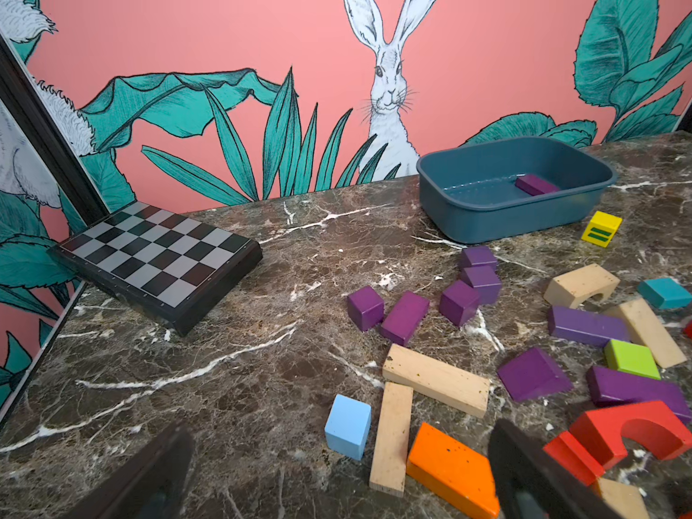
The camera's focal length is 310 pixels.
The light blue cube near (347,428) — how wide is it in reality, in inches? 1.3 inches
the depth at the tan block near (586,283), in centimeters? 31.7 centimeters
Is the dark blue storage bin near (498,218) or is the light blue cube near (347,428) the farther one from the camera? the dark blue storage bin
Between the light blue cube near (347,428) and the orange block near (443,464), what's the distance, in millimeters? 70 millimeters
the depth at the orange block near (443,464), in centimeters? 20.8 centimeters
